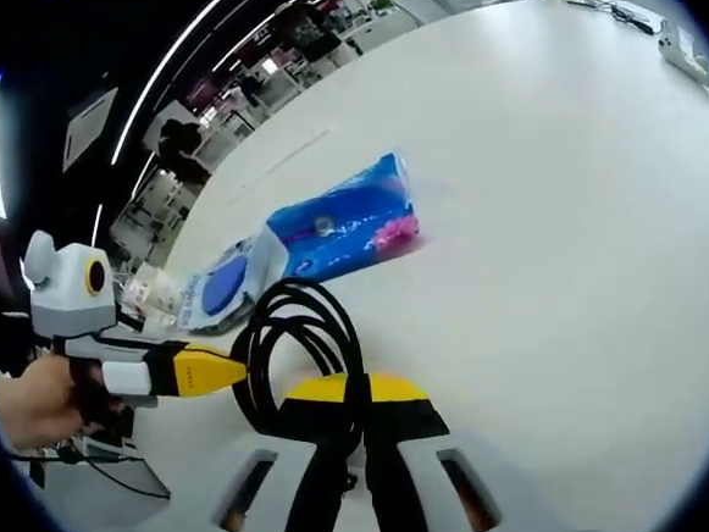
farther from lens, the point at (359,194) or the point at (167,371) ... The point at (359,194).
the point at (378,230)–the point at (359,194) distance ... 4 centimetres.
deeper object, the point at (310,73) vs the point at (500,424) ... The point at (310,73).
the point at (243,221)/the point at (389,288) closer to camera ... The point at (389,288).
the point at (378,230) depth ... 19 centimetres.
